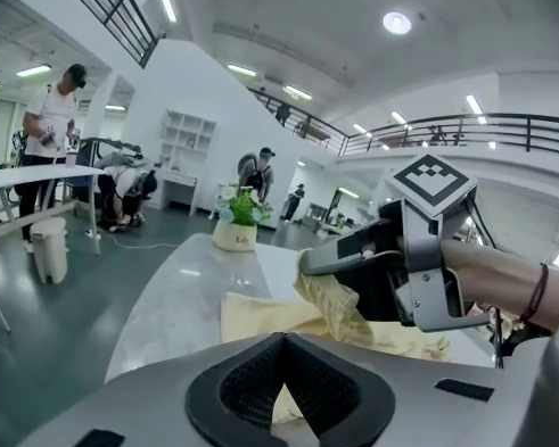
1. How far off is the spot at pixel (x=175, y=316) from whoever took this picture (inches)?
7.7
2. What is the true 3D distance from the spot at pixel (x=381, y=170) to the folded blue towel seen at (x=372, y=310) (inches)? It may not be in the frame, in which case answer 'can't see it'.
can't see it
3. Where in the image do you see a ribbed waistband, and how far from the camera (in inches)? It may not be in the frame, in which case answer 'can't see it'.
can't see it
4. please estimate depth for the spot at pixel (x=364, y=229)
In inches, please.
6.2
